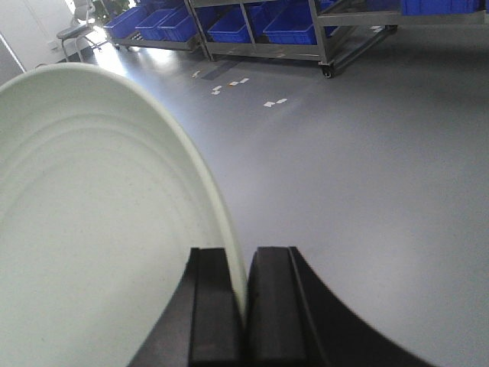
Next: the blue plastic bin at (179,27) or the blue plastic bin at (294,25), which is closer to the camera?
The closer one is the blue plastic bin at (294,25).
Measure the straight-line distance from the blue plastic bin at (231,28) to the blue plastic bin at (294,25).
Estimated: 0.701 metres.
